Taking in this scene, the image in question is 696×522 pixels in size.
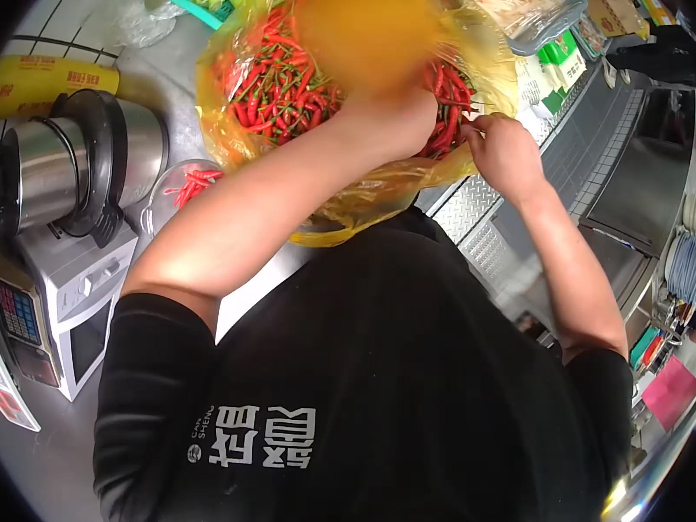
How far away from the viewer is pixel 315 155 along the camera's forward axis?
196 mm

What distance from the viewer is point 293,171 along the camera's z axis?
0.640ft

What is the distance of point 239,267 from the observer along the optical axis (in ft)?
0.66

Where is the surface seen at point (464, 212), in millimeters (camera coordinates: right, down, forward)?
(579, -241, 1226)

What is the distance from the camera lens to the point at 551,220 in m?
0.23

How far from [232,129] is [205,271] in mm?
172

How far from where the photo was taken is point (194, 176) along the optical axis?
33.4 cm

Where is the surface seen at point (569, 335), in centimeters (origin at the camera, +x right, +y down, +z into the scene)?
(26.2, 9.0, 22.7)

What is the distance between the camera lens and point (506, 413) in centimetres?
88.4

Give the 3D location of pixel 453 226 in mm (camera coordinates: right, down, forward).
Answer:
(523, -170, 1244)

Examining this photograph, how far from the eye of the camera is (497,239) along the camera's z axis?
1312 millimetres

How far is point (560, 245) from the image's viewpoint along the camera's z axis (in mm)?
224

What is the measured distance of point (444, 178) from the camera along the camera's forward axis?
307 millimetres
